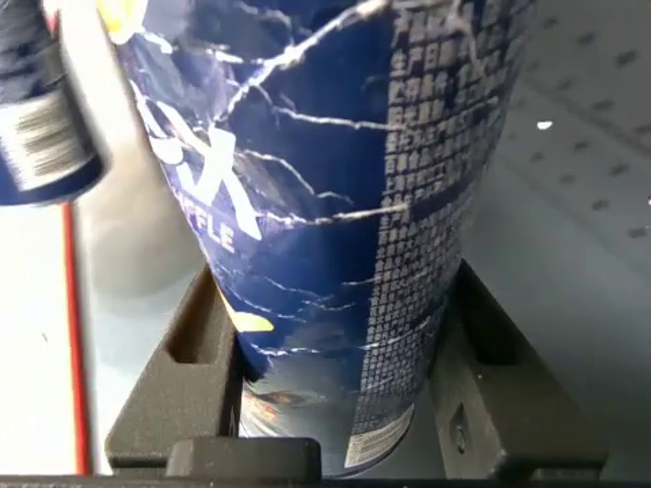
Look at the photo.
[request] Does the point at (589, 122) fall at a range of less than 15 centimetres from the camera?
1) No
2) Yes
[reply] 1
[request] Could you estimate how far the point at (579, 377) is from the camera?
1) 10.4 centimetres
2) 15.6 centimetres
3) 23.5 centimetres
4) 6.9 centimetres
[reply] 3
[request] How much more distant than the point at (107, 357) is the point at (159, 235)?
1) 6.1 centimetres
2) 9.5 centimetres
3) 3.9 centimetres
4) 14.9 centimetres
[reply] 1
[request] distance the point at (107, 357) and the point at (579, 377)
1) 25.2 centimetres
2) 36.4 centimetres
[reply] 1
